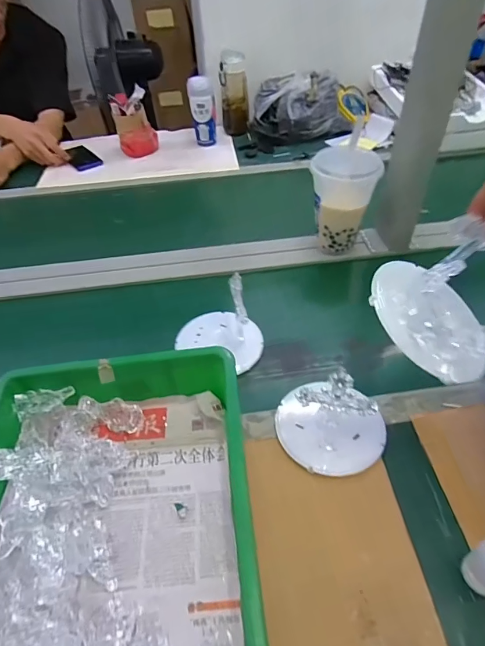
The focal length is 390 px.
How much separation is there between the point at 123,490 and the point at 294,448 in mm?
202

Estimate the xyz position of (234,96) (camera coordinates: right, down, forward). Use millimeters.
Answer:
(-22, -633, 1103)

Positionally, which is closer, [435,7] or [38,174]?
[435,7]

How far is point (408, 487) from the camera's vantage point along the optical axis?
43.7 centimetres

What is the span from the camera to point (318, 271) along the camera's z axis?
884 millimetres

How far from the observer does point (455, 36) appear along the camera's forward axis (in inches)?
19.98

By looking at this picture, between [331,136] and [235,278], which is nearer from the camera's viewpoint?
[235,278]

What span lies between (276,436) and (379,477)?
0.124 metres

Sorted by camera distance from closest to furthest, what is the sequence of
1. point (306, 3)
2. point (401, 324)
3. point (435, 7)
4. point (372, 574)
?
point (401, 324)
point (372, 574)
point (435, 7)
point (306, 3)

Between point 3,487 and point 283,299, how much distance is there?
685mm

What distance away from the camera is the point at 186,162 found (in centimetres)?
106.6

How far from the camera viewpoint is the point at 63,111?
1.194 m

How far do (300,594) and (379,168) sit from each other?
0.584 m

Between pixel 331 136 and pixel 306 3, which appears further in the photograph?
pixel 306 3

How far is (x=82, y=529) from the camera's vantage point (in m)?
0.390

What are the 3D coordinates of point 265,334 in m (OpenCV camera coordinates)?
(0.058, 0.029, 0.994)

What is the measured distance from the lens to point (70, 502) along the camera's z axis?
421 mm

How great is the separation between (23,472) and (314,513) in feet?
1.014

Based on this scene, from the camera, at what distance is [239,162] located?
1.054 m

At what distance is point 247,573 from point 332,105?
114.4cm

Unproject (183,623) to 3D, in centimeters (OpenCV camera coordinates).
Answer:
(-5.4, 27.3, 35.9)

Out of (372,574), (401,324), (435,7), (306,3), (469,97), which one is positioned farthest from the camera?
(306,3)

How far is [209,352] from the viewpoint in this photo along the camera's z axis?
1.533 feet
